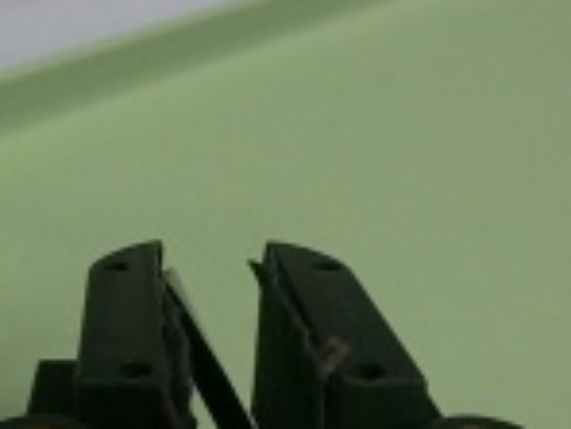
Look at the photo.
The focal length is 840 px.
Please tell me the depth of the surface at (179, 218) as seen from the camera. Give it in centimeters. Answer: Around 18.8 centimeters
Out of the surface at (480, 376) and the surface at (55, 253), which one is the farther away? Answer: The surface at (480, 376)
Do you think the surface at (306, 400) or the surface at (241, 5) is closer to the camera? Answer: The surface at (306, 400)
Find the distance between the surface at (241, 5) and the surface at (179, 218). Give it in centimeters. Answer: Around 7.0 centimeters
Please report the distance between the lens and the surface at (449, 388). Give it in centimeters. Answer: Around 18.9 centimeters
